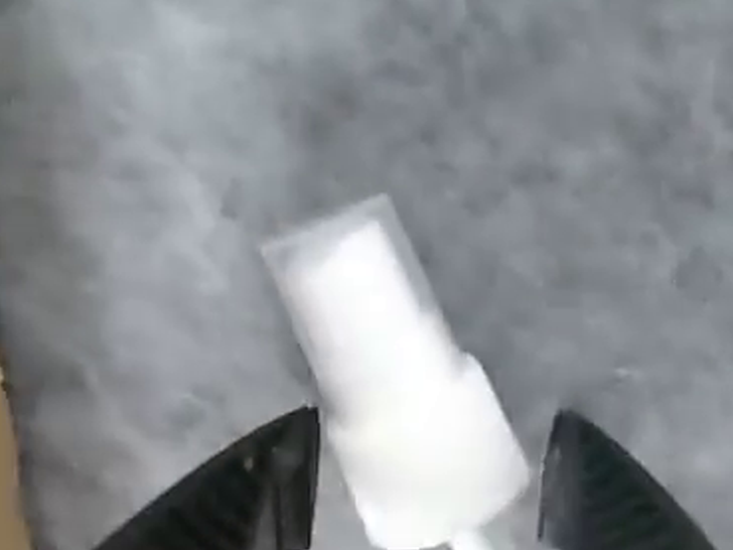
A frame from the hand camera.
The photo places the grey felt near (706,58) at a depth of 0.112 m.
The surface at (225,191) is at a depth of 0.123 m.
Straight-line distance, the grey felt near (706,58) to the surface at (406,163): 0.040 m.
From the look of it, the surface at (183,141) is 0.122 m from the camera.
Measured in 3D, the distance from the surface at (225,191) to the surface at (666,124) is 0.059 m.
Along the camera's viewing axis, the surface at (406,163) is 0.120 m out.
